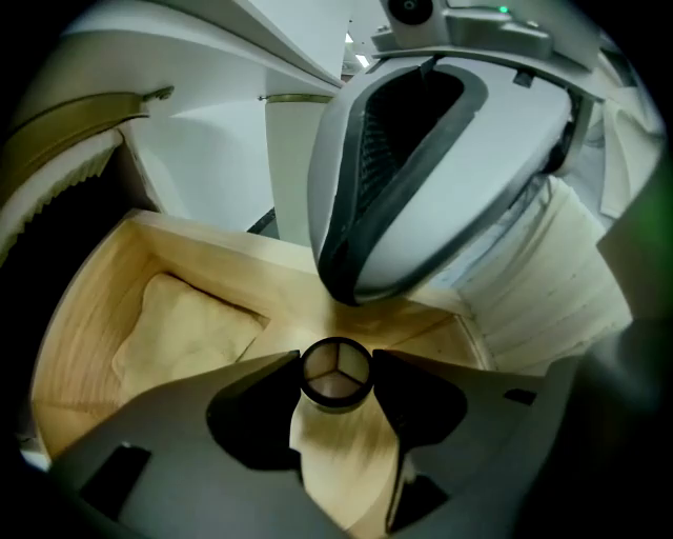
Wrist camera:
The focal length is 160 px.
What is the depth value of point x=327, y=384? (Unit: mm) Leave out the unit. 64
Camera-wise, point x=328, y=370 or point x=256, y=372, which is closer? point x=256, y=372
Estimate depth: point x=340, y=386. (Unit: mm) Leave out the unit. 63
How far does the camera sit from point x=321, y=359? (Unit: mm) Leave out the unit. 75
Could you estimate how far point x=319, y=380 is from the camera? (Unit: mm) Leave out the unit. 66
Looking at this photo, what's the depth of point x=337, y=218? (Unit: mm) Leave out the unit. 55
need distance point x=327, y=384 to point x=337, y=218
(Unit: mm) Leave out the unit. 72
